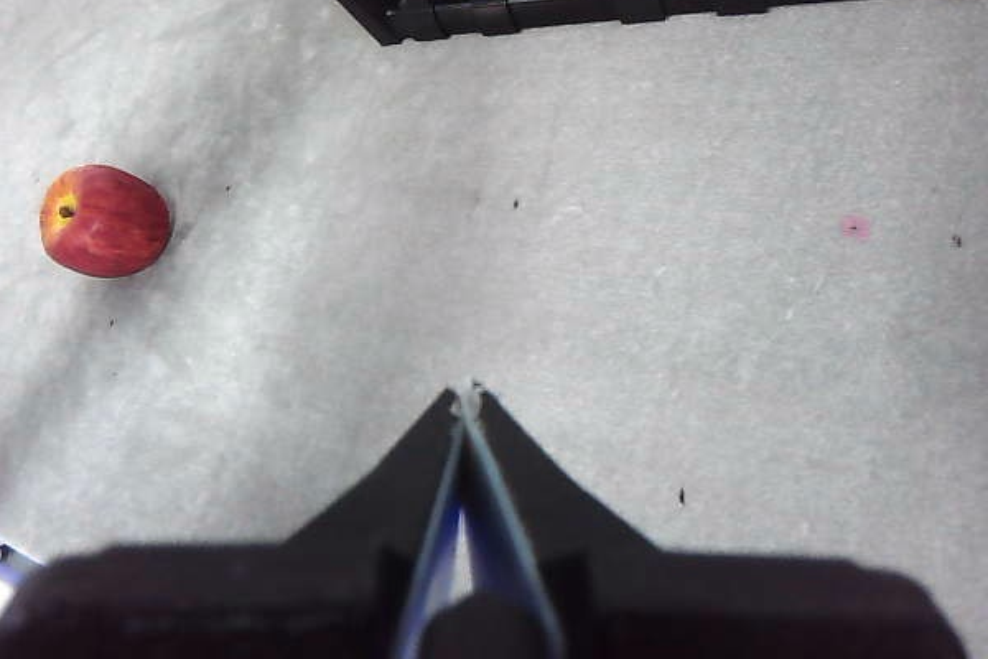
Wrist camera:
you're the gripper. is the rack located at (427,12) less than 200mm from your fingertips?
No
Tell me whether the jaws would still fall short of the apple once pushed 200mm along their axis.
Yes
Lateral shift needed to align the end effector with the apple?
Left by 227mm
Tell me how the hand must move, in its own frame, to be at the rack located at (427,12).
Left by 26mm, then up by 51mm, then forward by 341mm
